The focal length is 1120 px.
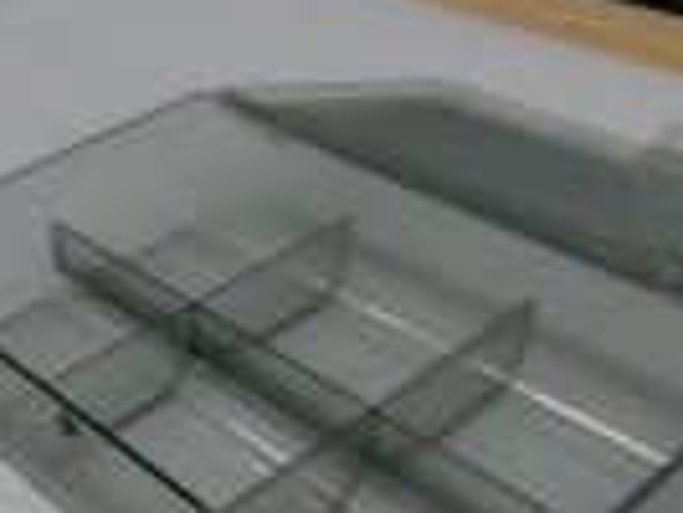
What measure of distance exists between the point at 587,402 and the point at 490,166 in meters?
0.12

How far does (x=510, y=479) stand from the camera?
27.1cm

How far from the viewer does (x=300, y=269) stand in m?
0.31

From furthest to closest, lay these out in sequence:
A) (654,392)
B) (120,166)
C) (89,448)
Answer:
(120,166) > (654,392) > (89,448)

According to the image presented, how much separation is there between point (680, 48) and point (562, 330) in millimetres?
281

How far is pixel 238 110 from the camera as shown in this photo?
0.34 meters

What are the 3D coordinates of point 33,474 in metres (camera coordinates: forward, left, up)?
(0.254, 0.072, -0.051)

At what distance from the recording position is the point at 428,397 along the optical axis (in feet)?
0.88

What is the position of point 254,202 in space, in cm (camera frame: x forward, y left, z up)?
(35.0, 2.7, 1.6)

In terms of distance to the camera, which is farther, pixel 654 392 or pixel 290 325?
pixel 290 325

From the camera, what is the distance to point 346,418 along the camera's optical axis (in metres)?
0.26

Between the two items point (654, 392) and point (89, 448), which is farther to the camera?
point (654, 392)

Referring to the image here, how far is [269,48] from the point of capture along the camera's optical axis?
0.48 meters

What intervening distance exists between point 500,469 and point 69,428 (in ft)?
0.35

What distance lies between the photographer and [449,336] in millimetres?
310

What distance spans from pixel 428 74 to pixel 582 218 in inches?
4.68

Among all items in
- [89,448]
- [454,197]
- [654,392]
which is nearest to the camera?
[89,448]

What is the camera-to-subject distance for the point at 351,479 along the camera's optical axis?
0.26 meters

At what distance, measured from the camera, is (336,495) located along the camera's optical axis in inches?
10.15

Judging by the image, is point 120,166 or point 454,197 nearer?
point 454,197

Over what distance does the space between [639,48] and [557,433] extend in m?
0.29

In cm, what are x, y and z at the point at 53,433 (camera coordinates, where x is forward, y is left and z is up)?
(23.2, 6.1, -3.8)

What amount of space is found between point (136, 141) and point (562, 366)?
13.4 centimetres
